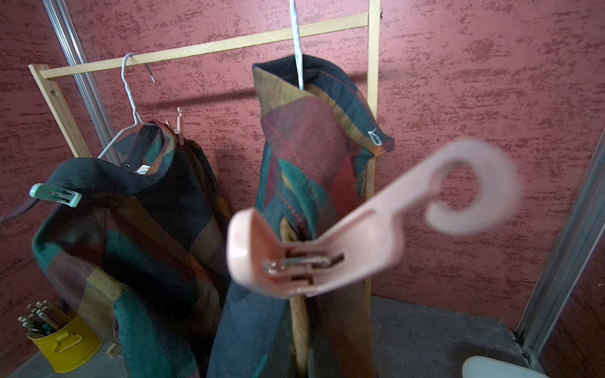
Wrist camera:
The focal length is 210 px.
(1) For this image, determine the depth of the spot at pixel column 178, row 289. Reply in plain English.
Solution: About 32.8 centimetres.
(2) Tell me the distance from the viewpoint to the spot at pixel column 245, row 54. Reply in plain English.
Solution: Around 46.8 centimetres.
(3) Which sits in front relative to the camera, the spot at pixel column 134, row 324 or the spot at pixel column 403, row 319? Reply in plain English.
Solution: The spot at pixel column 134, row 324 is closest.
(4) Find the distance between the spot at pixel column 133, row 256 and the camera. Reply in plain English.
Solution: I'd estimate 28.6 centimetres.
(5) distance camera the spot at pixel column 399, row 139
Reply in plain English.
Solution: Maybe 43.5 centimetres.
